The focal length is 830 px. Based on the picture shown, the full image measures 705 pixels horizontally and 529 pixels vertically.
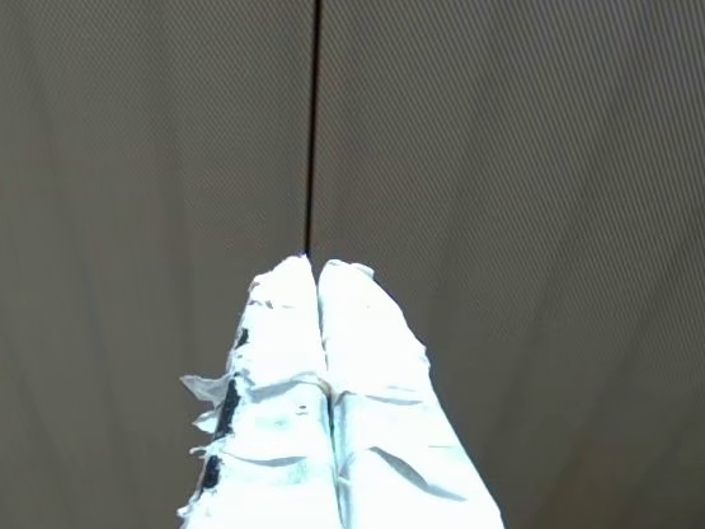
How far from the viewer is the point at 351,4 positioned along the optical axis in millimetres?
268

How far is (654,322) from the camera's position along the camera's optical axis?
1.239ft

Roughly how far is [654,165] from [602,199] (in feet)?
0.068

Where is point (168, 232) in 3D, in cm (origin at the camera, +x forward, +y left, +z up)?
(33.5, 7.6, 1.3)

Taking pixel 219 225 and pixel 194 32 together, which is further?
pixel 219 225

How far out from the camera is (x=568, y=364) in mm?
398

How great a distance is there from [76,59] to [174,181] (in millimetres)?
59

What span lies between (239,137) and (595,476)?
292 millimetres

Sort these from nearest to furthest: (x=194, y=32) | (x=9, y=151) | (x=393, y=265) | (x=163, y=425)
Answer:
1. (x=194, y=32)
2. (x=9, y=151)
3. (x=393, y=265)
4. (x=163, y=425)

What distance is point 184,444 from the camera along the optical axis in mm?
451

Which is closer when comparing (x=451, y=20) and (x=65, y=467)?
(x=451, y=20)

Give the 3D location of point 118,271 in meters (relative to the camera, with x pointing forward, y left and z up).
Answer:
(0.350, 0.101, -0.003)

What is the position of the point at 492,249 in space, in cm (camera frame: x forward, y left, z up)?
(34.4, -5.5, 0.5)

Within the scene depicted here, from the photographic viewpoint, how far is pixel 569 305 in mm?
369

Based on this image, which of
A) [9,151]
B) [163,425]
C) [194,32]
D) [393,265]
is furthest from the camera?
[163,425]

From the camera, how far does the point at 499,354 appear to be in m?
0.391

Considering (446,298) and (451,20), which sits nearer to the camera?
(451,20)

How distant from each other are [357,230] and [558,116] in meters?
0.085

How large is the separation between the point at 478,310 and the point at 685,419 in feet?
0.454

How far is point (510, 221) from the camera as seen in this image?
33.3 centimetres

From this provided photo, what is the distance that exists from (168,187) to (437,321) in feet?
0.441

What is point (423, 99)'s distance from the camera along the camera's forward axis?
11.56 inches

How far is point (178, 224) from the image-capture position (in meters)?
0.331
